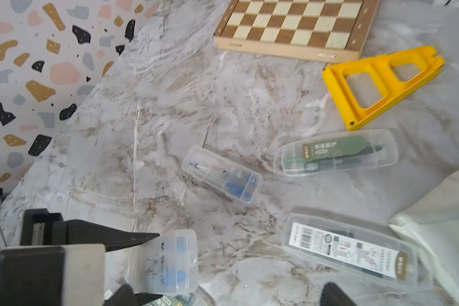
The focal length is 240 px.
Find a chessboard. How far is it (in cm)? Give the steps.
Position in the image: (292, 19)
Endpoints: (218, 24), (372, 20)
Size in pixels = sqrt((372 - 218)**2 + (24 - 20)**2) = 154 px
Actual size ~ 24.0 cm
Distance = focal length * actual size / size in pixels = 240 * 24.0 / 154 = 37.4 cm
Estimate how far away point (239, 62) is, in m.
0.42
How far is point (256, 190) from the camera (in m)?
0.32
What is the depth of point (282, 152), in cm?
32.1
